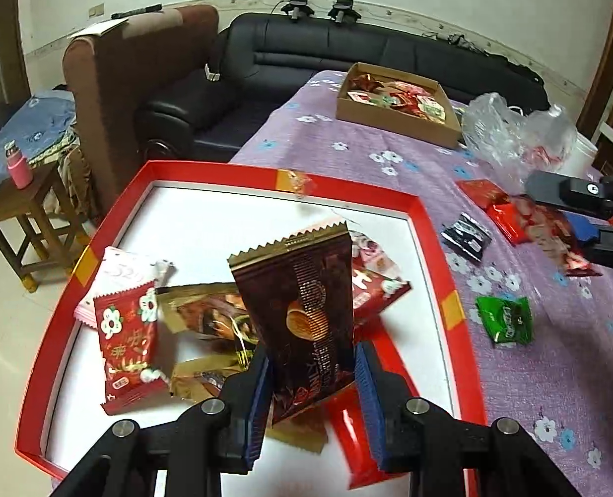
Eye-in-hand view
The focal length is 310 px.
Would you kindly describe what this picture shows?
A black gripper holds a dark brown snack packet above a white, red-rimmed tray of other packets, with a purple floral tablecloth and a black sofa behind.
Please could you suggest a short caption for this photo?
Gripper lifting a wrapped snack
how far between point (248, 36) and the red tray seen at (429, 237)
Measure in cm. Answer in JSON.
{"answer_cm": 152.5}
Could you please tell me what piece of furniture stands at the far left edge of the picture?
A small wooden stool
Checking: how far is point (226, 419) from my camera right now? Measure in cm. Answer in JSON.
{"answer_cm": 6.9}
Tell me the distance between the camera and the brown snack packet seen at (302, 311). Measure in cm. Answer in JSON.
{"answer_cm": 9.6}
